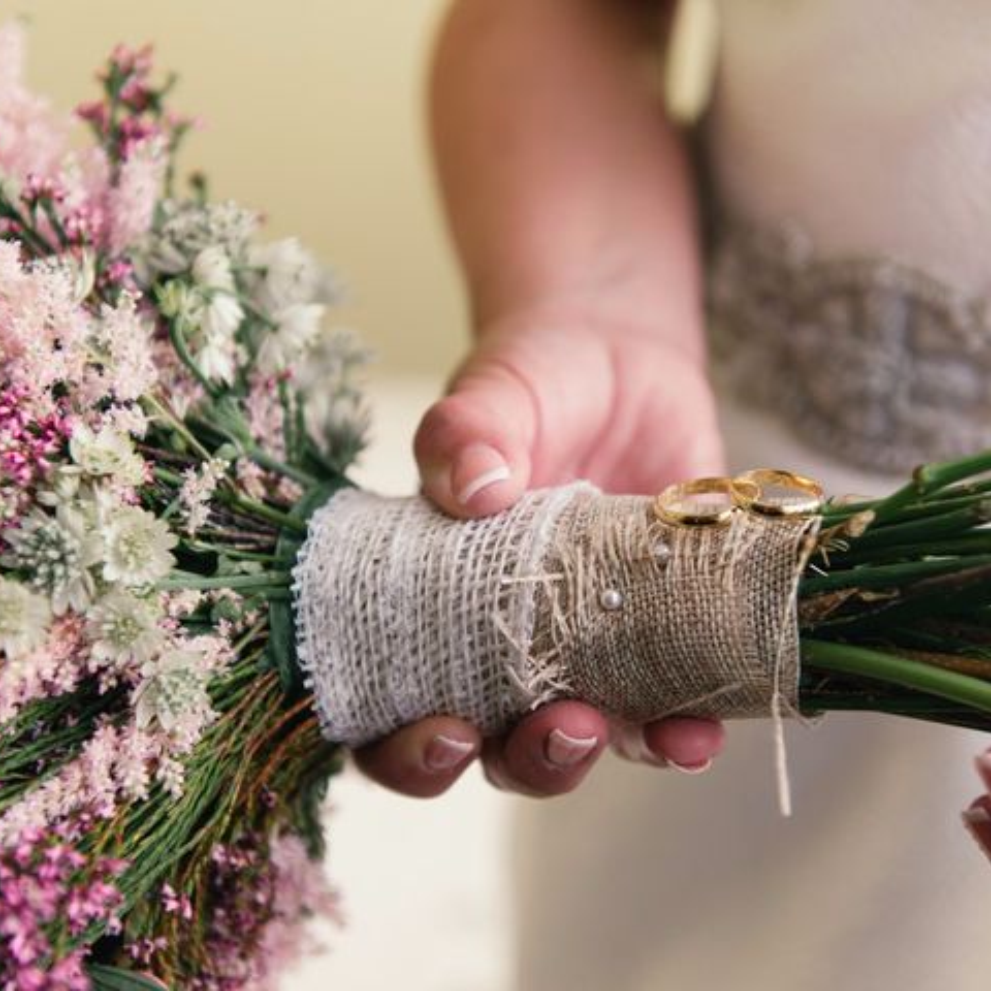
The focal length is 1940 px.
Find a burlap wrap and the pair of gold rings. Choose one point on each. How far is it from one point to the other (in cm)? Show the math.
Burlap wrap: at (544, 612), depth ≈ 40.6 cm
Pair of gold rings: at (738, 498), depth ≈ 40.4 cm
Difference in the image plane ≈ 4.7 cm
Depth difference = 40.6 − 40.4 = 0.2 cm
Total distance = √(difference in the image plane² + depth difference²) = √(4.7² + 0.2²) = 4.7 cm
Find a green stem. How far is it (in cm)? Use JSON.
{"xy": [961, 690], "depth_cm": 37.1}
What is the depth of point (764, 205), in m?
0.515
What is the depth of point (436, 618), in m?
0.409
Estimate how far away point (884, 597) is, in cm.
39.0
